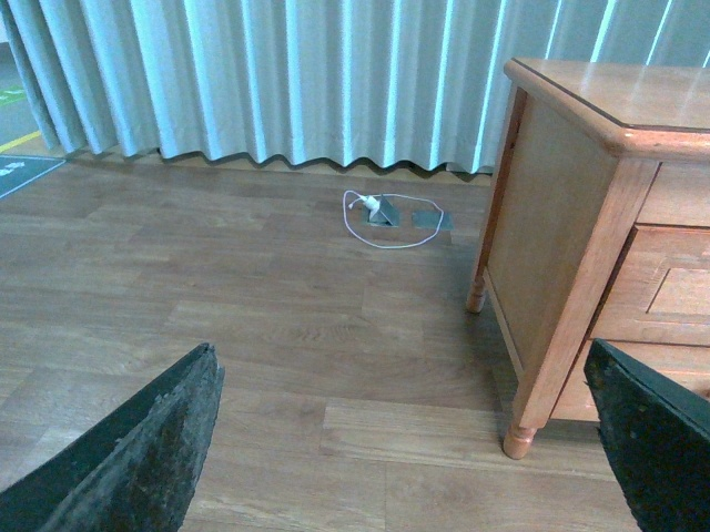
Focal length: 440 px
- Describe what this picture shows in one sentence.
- Two dark gripper fingers frame a wood-look floor with a wooden piece of furniture with drawers on the right, a white cable plugged in at the floor, and a pale blue curtain across the back.
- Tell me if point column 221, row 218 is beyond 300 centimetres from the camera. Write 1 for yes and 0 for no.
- 0
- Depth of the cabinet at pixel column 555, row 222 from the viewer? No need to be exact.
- 54 centimetres
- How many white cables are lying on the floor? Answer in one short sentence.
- There is one white cable on the floor.
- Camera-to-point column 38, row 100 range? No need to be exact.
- 153 centimetres
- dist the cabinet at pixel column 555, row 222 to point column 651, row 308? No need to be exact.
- 14 centimetres
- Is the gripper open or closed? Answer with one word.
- Open
